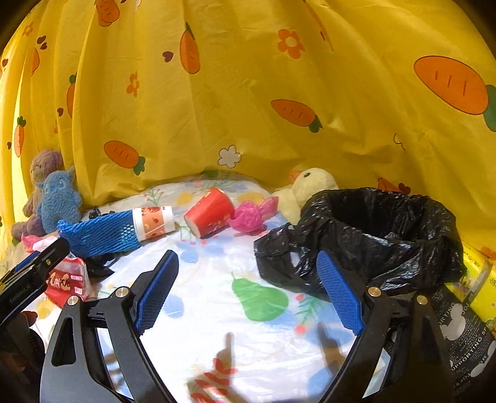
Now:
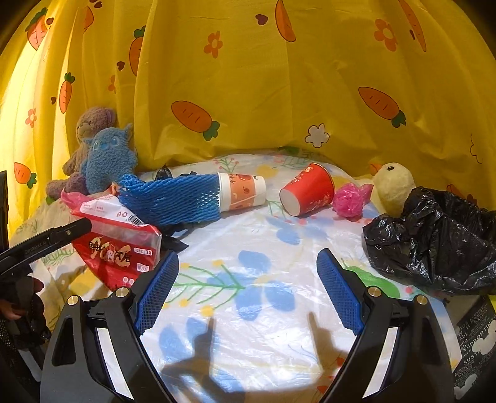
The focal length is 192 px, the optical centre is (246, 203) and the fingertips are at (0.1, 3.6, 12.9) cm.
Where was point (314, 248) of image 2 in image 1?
[209, 265]
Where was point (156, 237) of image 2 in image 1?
[82, 266]
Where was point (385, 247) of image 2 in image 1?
[277, 257]
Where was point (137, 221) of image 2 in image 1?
[70, 255]
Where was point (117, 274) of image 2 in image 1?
[63, 297]
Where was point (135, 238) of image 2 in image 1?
[70, 268]
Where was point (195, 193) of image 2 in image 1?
[114, 228]
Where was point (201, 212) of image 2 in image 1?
[122, 243]
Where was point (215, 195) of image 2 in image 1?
[133, 227]
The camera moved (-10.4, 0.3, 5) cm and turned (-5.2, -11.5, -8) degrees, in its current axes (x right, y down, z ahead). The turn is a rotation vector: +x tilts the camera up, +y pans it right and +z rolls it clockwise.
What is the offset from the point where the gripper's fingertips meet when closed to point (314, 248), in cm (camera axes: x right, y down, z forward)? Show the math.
Same point in image 1: (209, 265)
Lens distortion: too large to triangulate
Depth by eye ≈ 24.5 cm
Right of the camera ≈ 9.3 cm
Down from the camera ≈ 6.2 cm
Offset = (right, down, depth) - fingertips = (9.3, 6.2, 24.5) - (0.1, 3.6, 12.9) = (9.2, 2.6, 11.6) cm
Between the fingers? no
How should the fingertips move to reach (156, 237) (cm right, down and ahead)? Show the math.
Same point in image 1: (82, 266)
Lens distortion: too large to triangulate
Depth by eye ≈ 20.1 cm
Right of the camera ≈ -10.3 cm
Down from the camera ≈ 3.9 cm
Offset = (right, down, depth) - fingertips = (-10.3, 3.9, 20.1) - (0.1, 3.6, 12.9) = (-10.4, 0.3, 7.2) cm
Between the fingers? no
